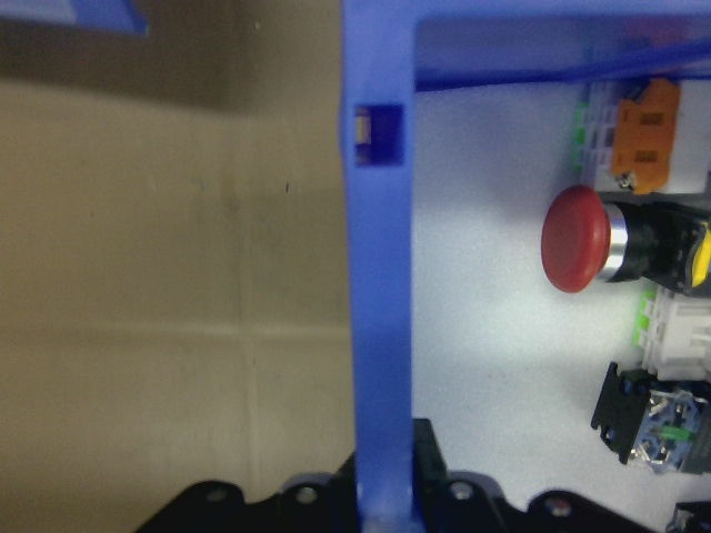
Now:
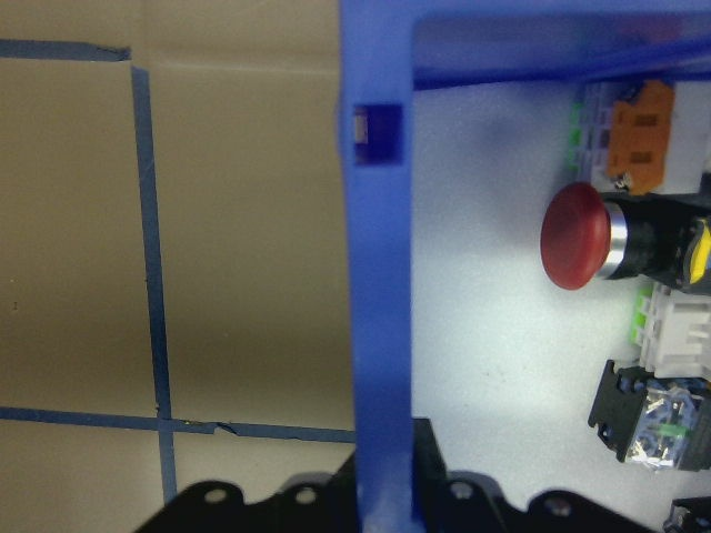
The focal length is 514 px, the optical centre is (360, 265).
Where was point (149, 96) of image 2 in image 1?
out of view
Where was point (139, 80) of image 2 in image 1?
out of view
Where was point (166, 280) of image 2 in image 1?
out of view
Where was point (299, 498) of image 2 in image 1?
on the gripper
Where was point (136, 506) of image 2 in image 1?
out of view
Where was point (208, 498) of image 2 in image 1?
on the gripper
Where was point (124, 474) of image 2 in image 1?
out of view
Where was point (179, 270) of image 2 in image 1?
out of view
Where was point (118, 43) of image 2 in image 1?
out of view
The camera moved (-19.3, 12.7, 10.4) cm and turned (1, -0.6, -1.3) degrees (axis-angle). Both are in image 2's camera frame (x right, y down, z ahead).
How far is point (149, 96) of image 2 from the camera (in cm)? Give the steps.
Same point in image 1: out of view, so can't triangulate
Depth by eye ≈ 29.8 cm
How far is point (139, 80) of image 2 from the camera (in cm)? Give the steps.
Same point in image 1: out of view, so can't triangulate
Depth by eye ≈ 29.6 cm
